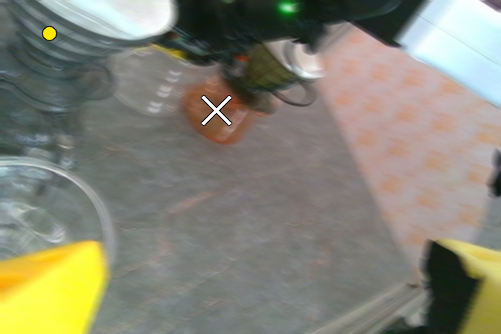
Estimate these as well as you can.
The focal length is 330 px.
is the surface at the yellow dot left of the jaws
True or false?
true

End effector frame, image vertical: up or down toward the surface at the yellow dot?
up

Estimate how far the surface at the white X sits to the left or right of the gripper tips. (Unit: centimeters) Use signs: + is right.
-6.6

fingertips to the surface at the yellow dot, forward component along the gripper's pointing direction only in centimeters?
12.0

